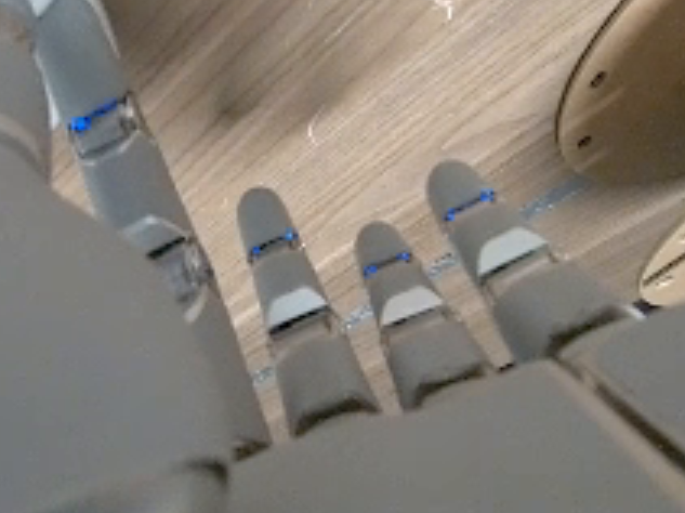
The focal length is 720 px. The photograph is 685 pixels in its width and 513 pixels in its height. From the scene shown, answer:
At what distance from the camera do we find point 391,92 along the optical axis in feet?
0.81

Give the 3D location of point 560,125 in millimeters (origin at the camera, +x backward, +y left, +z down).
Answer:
(-302, -82, -48)

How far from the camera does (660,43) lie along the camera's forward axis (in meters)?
0.28

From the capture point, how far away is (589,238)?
439 mm

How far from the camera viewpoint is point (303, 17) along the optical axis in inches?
7.97

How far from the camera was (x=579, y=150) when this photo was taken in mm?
326

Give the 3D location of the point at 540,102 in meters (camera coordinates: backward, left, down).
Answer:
(-0.289, -0.071, -0.054)

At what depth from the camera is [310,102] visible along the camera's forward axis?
23.6 centimetres

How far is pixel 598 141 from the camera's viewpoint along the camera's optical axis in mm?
323

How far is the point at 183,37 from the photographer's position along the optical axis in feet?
0.63

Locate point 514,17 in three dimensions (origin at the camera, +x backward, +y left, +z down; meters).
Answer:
(-0.239, -0.052, -0.069)

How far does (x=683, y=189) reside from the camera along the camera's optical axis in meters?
0.42
